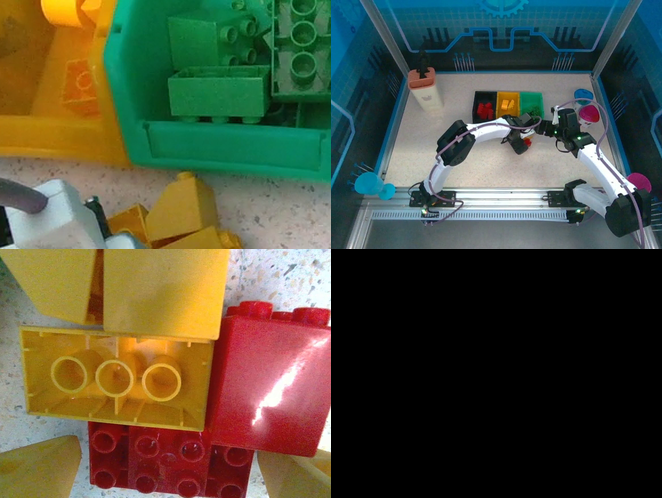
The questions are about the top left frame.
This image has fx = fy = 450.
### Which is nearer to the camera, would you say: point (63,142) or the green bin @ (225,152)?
The green bin @ (225,152)

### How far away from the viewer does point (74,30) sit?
0.354 m

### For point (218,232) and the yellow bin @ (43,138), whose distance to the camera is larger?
The yellow bin @ (43,138)

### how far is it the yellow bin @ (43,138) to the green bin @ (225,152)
0.117 m

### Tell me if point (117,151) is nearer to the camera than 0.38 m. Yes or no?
Yes

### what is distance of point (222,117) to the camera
0.223 m

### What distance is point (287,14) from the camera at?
0.229 m

